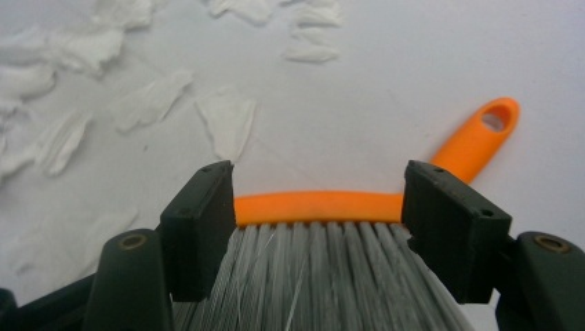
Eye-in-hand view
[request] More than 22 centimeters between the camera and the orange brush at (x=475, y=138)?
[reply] Nope
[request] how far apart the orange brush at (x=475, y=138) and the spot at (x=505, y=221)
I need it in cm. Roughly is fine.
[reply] I'd say 13 centimeters.
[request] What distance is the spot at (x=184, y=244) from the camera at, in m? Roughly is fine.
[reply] Its depth is about 0.07 meters.
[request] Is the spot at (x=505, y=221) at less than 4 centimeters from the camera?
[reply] Nope
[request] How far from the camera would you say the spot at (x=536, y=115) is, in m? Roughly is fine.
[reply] Roughly 0.20 meters from the viewpoint.
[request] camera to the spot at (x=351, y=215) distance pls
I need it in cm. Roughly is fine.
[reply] Estimated at 14 centimeters.
